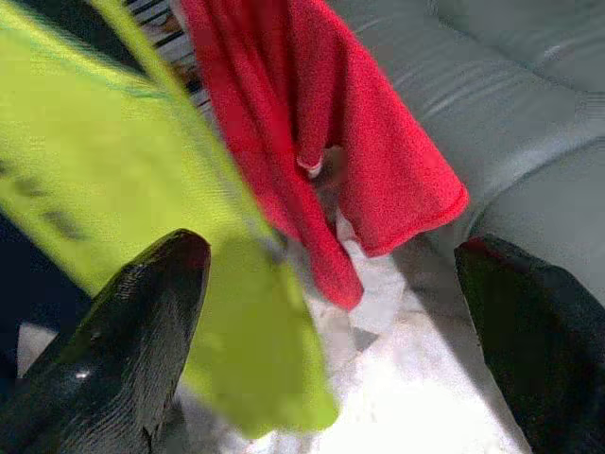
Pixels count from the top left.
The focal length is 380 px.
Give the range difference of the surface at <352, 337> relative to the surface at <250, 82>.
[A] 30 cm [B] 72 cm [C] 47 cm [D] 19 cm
C
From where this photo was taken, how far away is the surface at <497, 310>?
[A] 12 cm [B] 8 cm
B
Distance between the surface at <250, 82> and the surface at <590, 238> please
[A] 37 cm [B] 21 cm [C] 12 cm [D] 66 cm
A
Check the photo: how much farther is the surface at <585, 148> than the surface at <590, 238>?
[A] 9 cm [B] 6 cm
B
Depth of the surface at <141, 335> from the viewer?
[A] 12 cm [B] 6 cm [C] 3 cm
B
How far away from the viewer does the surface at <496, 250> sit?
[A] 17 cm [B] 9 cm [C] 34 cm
B
